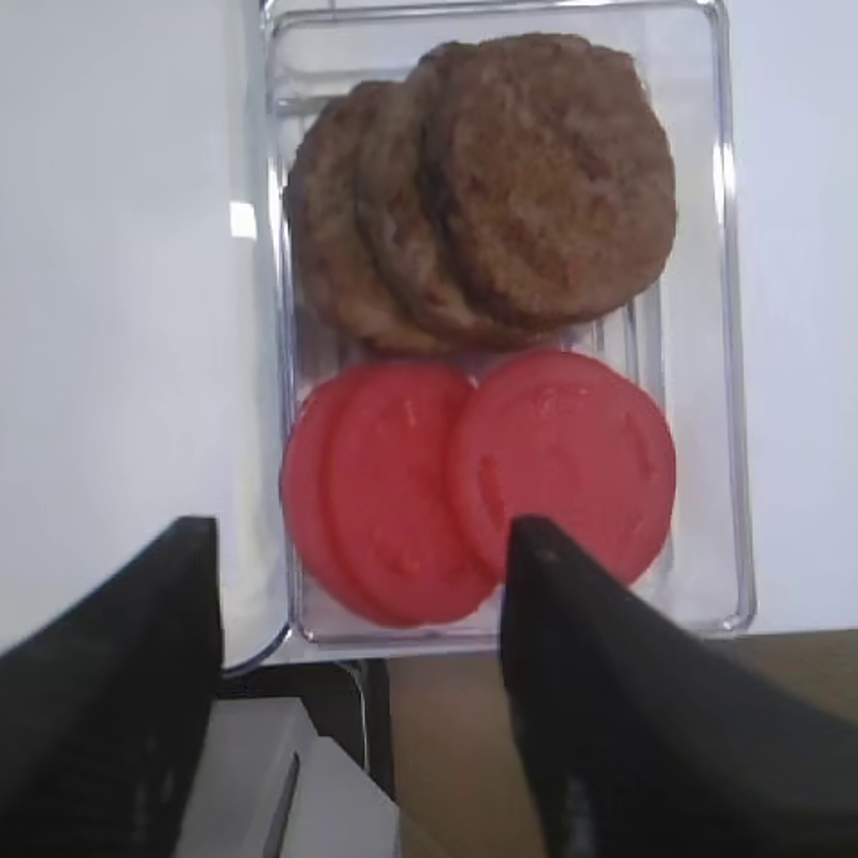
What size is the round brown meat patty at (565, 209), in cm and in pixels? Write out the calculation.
True size ≈ 8.4 cm
Endpoints: (490, 41), (610, 310)
Size in the image = √((610 − 490)² + (310 − 41)²) = 295 px
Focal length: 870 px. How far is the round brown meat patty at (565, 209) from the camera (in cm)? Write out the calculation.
Distance = focal length × true size / size in the image = 870 × 8.4 / 295 = 24.8 cm
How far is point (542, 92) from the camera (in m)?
0.254
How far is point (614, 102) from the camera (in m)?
0.268
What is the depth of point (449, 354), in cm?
27.2
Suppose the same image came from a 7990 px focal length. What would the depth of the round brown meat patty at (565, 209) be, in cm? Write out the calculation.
Distance = focal length × true size / size in the image = 7990 × 8.4 / 295 = 227.5 cm
